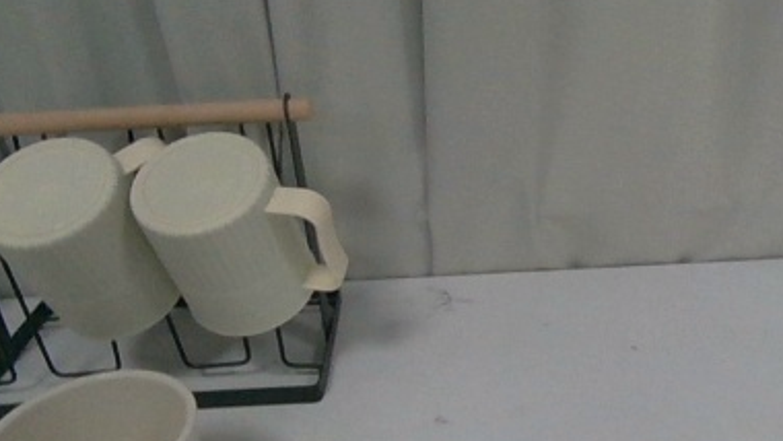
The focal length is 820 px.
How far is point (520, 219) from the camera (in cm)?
62.3
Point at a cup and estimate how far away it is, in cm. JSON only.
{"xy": [217, 217], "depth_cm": 42.0}
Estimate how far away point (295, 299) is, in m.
0.49
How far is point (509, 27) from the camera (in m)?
0.52
